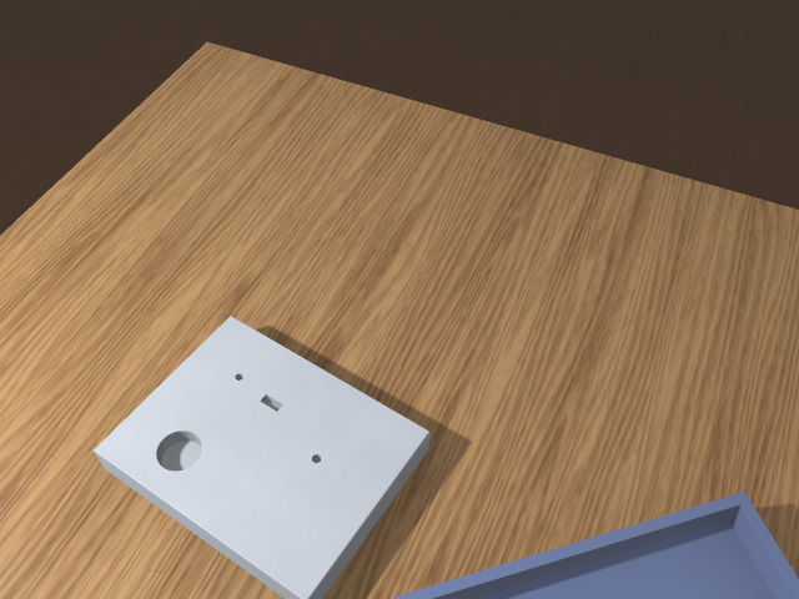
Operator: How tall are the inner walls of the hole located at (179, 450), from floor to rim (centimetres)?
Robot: 1.1 cm
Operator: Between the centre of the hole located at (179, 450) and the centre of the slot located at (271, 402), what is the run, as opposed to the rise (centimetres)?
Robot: 5.4 cm
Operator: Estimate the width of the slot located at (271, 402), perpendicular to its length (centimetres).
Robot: 0.5 cm
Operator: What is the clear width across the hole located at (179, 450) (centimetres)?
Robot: 2.4 cm
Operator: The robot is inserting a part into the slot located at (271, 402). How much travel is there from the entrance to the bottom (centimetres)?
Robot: 0.6 cm
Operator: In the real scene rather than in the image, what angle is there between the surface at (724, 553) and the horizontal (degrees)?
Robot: 0 degrees
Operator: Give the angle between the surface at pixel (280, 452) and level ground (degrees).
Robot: 0 degrees
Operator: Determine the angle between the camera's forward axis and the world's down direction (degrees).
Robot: 39 degrees
